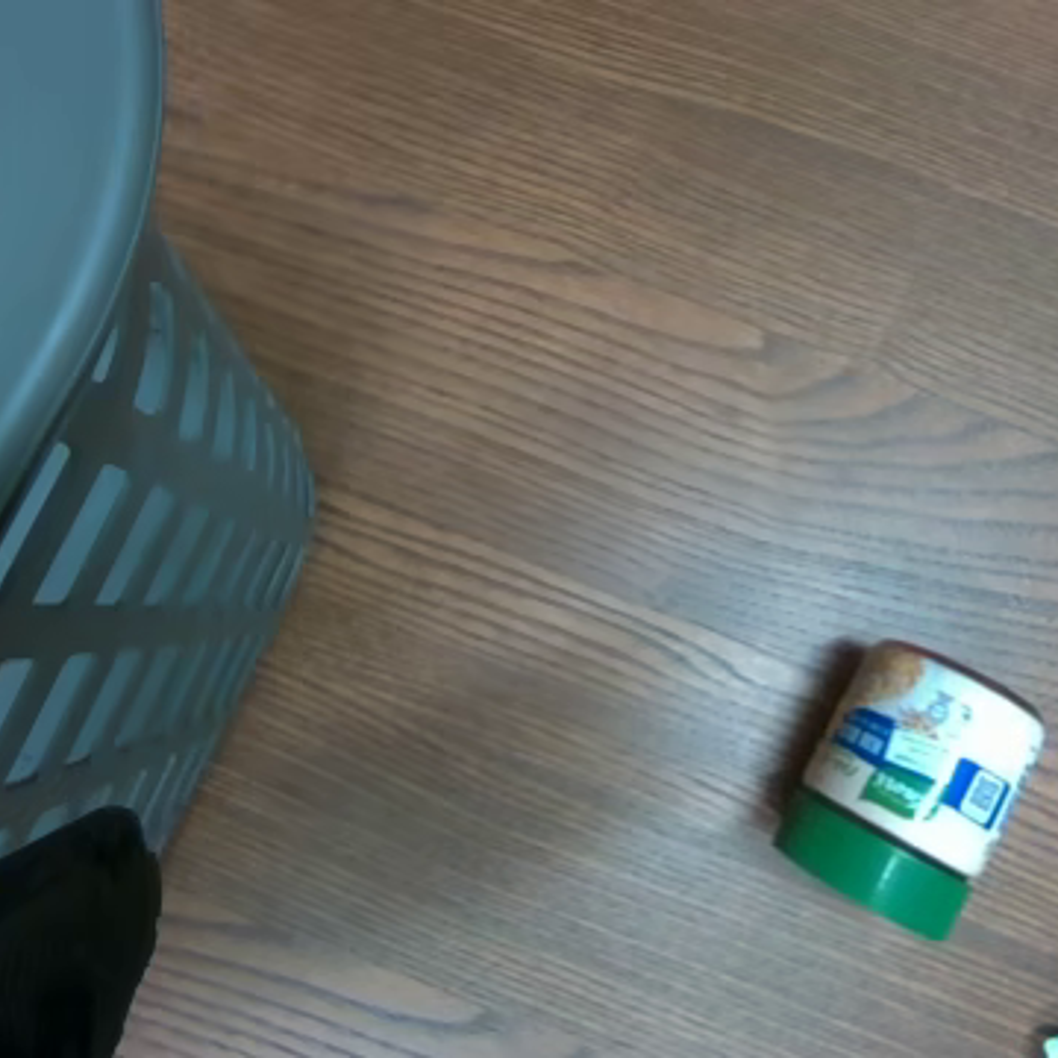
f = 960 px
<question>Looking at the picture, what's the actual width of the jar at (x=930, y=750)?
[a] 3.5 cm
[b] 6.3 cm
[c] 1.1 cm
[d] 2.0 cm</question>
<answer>b</answer>
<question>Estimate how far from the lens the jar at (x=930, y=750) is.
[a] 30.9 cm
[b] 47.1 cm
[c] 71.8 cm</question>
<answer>a</answer>
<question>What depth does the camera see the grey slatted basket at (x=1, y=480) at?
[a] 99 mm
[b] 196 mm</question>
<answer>a</answer>
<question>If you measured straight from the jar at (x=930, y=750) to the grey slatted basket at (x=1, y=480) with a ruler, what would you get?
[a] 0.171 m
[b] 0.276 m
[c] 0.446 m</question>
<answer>b</answer>
